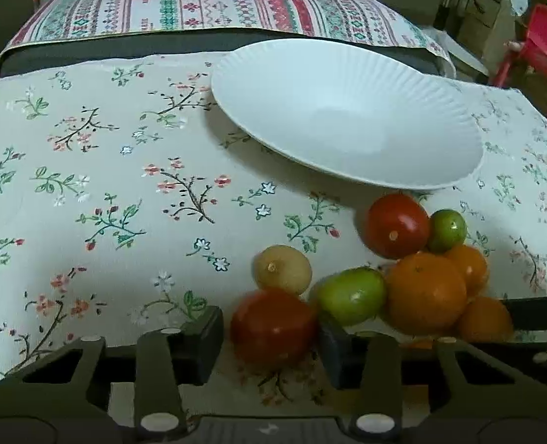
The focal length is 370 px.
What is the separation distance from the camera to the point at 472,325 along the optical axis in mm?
159

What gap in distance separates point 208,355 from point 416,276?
10.6 cm

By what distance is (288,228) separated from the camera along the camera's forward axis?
21.1 cm

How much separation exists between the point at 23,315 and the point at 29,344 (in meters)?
0.016

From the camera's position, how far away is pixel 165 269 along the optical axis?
18.0 cm

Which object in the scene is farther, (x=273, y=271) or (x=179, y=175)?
(x=179, y=175)

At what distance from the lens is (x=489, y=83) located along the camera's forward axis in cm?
131.9

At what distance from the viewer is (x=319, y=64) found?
1.040ft

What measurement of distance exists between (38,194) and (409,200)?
0.750 feet

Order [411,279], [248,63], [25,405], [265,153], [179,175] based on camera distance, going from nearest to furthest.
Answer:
1. [25,405]
2. [411,279]
3. [179,175]
4. [265,153]
5. [248,63]

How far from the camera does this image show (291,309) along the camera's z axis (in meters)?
0.146

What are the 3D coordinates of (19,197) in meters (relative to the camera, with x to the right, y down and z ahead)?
(-0.162, -0.017, 0.193)

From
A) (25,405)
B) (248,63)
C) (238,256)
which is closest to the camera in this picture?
(25,405)

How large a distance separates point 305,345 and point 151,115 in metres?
0.214

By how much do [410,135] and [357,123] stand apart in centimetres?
4.6

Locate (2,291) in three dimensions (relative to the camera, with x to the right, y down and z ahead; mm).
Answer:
(-144, 36, 152)

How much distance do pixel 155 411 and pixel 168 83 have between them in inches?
11.33

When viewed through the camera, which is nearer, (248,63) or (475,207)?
(475,207)

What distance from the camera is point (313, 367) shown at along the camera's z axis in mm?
158

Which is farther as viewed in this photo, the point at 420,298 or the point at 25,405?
the point at 420,298

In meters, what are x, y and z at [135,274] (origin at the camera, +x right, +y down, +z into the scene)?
(-0.070, 0.026, 0.176)

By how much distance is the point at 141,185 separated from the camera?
0.215 m

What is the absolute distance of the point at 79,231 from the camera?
187 millimetres
